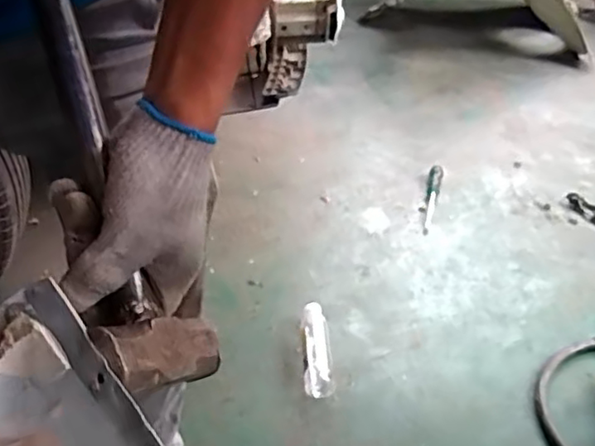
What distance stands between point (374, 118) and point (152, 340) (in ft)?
5.881

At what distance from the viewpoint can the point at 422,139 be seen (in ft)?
6.498

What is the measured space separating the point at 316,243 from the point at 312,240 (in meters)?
0.012

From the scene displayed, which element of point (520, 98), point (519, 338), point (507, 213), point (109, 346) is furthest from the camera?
point (520, 98)

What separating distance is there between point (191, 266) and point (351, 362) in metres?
0.868

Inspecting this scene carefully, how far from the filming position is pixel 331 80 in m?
2.300

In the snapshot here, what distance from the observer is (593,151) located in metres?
1.975

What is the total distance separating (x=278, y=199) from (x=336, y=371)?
0.560 metres

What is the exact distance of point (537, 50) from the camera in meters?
2.720

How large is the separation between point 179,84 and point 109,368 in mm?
170

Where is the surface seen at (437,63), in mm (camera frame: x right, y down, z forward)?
(495, -585, 2484)

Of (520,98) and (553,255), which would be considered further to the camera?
(520,98)

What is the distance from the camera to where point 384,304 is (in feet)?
4.329

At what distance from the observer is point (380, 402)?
43.67 inches

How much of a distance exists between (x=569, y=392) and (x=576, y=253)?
0.410 metres

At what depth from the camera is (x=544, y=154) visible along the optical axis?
6.231 feet

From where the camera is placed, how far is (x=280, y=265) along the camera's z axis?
1.367 meters

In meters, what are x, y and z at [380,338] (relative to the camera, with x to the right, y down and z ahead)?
(0.157, 0.231, 1.240)

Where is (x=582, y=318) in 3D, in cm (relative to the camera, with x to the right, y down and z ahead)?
(56.2, 20.2, 134.9)

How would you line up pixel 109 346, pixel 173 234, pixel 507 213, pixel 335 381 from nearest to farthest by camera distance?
pixel 109 346 < pixel 173 234 < pixel 335 381 < pixel 507 213

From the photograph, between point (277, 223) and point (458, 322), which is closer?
point (458, 322)

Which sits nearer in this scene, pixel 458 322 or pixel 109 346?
pixel 109 346

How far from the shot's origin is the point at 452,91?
226.2 cm
